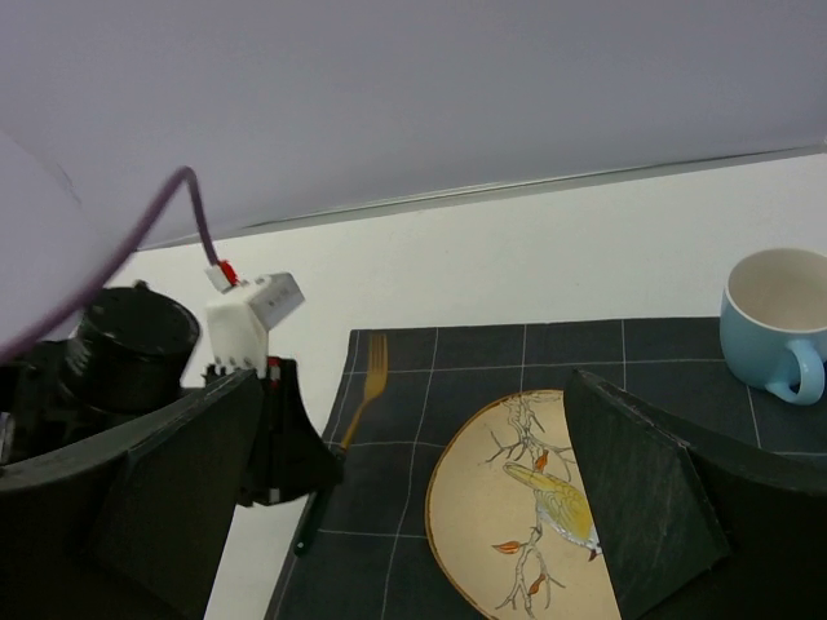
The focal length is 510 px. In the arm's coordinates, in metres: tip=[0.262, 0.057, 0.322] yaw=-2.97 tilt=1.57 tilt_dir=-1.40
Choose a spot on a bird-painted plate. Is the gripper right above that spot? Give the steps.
Bird-painted plate: pixel (512, 536)
Going straight down, the gripper lands at: (553, 597)
Offset right in the picture ≈ -0.026 m
Offset up in the picture ≈ 0.046 m
Picture right, in the arm's axes = (cos(yaw), sin(yaw)) = (cos(-2.97), sin(-2.97)) = (-0.985, -0.171)
Picture up, in the arm's axes = (-sin(yaw), cos(yaw)) = (0.171, -0.985)
Move = offset right · picture right + offset up · picture up = -0.026 · (-0.985, -0.171) + 0.046 · (0.171, -0.985) = (0.033, -0.041) m
Goal = tip + move = (0.262, 0.057) + (0.033, -0.041) = (0.295, 0.016) m
Distance to move = √(0.033² + (-0.041)²) = 0.053 m
Lined up (within 0.02 m)? 0.053 ≥ 0.02, so no
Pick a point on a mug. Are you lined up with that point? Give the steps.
Mug: pixel (773, 310)
Going straight down, the gripper lands at: (553, 597)
Offset right in the picture ≈ 0.215 m
Offset up in the picture ≈ 0.187 m
Picture right, in the arm's axes = (cos(yaw), sin(yaw)) = (cos(-2.97), sin(-2.97)) = (-0.985, -0.171)
Picture up, in the arm's axes = (-sin(yaw), cos(yaw)) = (0.171, -0.985)
Move = offset right · picture right + offset up · picture up = 0.215 · (-0.985, -0.171) + 0.187 · (0.171, -0.985) = (-0.180, -0.221) m
Goal = tip + move = (0.262, 0.057) + (-0.180, -0.221) = (0.082, -0.164) m
Distance to move = √((-0.180)² + (-0.221)²) = 0.285 m
Lined up (within 0.02 m)? 0.285 ≥ 0.02, so no
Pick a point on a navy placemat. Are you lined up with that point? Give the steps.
Navy placemat: pixel (368, 568)
Going straight down, the gripper lands at: (553, 597)
Offset right in the picture ≈ -0.153 m
Offset up in the picture ≈ 0.033 m
Picture right, in the arm's axes = (cos(yaw), sin(yaw)) = (cos(-2.97), sin(-2.97)) = (-0.985, -0.171)
Picture up, in the arm's axes = (-sin(yaw), cos(yaw)) = (0.171, -0.985)
Move = offset right · picture right + offset up · picture up = -0.153 · (-0.985, -0.171) + 0.033 · (0.171, -0.985) = (0.156, -0.006) m
Goal = tip + move = (0.262, 0.057) + (0.156, -0.006) = (0.418, 0.051) m
Distance to move = √(0.156² + (-0.006)²) = 0.156 m
Lined up (within 0.02 m)? 0.156 ≥ 0.02, so no
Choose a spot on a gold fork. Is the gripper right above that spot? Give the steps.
Gold fork: pixel (377, 348)
Going straight down, the gripper lands at: (553, 597)
Offset right in the picture ≈ -0.156 m
Offset up in the picture ≈ 0.272 m
Picture right, in the arm's axes = (cos(yaw), sin(yaw)) = (cos(-2.97), sin(-2.97)) = (-0.985, -0.171)
Picture up, in the arm's axes = (-sin(yaw), cos(yaw)) = (0.171, -0.985)
Move = offset right · picture right + offset up · picture up = -0.156 · (-0.985, -0.171) + 0.272 · (0.171, -0.985) = (0.200, -0.241) m
Goal = tip + move = (0.262, 0.057) + (0.200, -0.241) = (0.462, -0.184) m
Distance to move = √(0.200² + (-0.241)²) = 0.313 m
Lined up (within 0.02 m)? 0.313 ≥ 0.02, so no
